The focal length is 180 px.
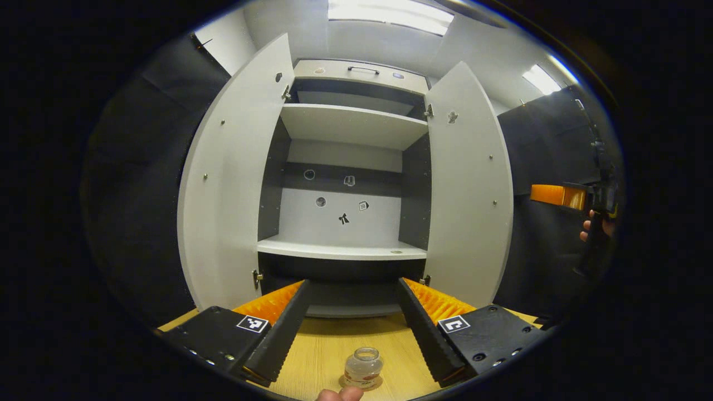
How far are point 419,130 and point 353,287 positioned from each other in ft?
2.157

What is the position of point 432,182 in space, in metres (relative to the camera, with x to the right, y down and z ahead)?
(0.213, -0.063, 0.458)

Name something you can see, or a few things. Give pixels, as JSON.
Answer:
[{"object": "coaster", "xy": [376, 383]}]

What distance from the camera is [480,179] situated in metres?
0.277

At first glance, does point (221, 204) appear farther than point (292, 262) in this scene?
No

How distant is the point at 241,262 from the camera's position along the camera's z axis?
277mm

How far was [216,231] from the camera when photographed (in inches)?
7.81

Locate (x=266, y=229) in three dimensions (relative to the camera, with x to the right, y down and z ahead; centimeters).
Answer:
(-26.6, 8.9, 48.0)

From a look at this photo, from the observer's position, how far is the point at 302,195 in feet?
2.105

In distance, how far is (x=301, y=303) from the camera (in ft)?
0.369

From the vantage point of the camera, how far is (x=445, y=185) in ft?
1.306

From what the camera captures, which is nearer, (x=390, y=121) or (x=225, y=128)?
(x=225, y=128)

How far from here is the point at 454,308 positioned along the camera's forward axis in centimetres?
8.2

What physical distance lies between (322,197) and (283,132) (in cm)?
30.4

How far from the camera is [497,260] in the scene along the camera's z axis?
0.211m

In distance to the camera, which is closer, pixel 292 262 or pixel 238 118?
pixel 238 118

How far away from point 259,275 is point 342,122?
21.56 inches

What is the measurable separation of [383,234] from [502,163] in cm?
54.2
